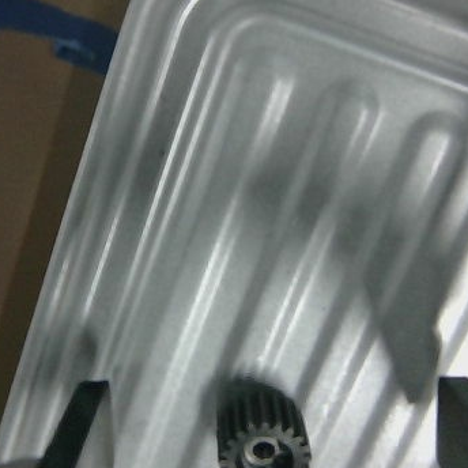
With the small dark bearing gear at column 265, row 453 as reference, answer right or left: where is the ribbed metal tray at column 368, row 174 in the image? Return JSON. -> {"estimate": "right"}
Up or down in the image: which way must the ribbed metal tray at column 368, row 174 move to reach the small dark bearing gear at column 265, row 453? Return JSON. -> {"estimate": "down"}
